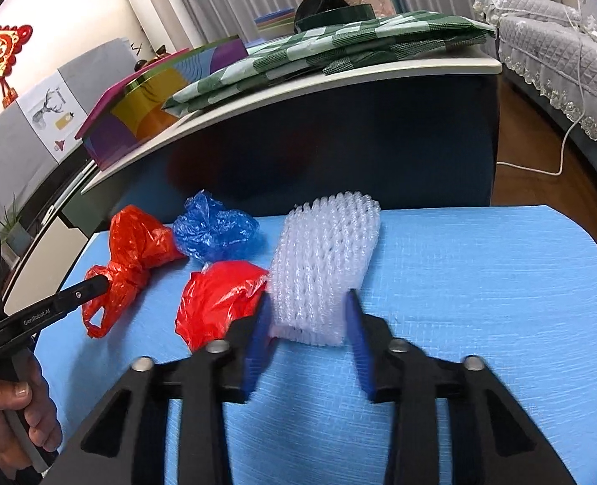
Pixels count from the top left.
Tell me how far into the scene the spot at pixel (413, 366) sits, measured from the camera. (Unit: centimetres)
6.6
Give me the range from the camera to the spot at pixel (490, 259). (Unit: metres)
0.120
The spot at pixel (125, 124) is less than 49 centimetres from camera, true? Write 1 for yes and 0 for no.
1
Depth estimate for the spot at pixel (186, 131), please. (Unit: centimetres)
17.7
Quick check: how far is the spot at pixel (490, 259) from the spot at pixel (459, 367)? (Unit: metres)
0.088
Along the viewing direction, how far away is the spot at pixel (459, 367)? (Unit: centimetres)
6.5
